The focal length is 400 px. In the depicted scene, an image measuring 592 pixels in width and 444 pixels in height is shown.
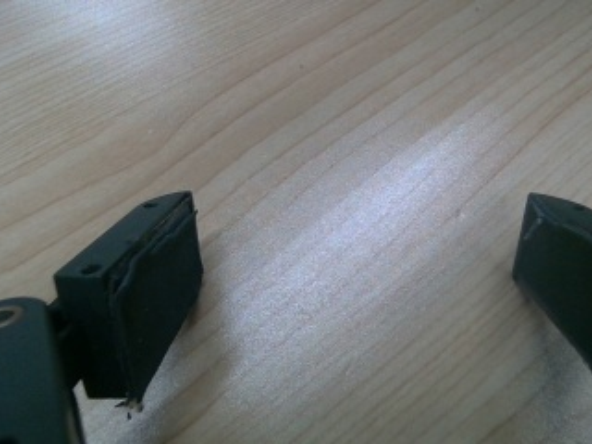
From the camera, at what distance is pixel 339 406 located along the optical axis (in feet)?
0.296

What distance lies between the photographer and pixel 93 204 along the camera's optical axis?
0.380 feet

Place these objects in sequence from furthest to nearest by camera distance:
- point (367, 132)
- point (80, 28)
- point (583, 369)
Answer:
1. point (80, 28)
2. point (367, 132)
3. point (583, 369)

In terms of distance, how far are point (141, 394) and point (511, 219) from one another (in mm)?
97

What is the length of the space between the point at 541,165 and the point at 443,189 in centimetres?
3.1

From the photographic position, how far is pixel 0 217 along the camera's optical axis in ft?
0.381

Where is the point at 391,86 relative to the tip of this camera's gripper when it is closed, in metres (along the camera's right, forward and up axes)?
(0.011, 0.017, 0.046)

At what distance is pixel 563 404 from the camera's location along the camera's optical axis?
86 millimetres

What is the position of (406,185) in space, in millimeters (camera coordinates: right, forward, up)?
(31, 112, 10)

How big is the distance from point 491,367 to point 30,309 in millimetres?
93

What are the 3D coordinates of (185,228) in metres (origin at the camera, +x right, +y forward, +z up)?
(-0.023, 0.087, -0.001)

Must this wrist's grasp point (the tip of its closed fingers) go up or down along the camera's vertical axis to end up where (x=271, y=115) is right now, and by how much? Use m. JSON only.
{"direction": "up", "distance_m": 0.035}

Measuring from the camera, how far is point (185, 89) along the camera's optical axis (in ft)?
0.430

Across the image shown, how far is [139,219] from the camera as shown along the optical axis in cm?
8.0

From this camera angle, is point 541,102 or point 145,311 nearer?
point 145,311

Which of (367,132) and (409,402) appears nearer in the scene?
(409,402)

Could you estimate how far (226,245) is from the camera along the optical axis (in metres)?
0.108

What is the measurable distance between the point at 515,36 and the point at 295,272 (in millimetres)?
114

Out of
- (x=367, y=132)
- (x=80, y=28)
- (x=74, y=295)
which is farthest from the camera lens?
(x=80, y=28)

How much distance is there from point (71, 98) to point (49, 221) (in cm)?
4.2

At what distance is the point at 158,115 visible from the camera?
12.8cm

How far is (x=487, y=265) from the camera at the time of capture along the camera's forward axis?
10.1 centimetres

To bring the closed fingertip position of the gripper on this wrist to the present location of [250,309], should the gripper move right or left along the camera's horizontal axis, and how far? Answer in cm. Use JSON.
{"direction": "left", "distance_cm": 3.1}

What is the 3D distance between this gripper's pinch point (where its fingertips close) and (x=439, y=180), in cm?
2.5

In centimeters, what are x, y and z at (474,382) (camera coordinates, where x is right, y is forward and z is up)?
(4.2, 9.0, -3.7)

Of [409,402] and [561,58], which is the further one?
[561,58]

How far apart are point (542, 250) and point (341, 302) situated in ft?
0.155
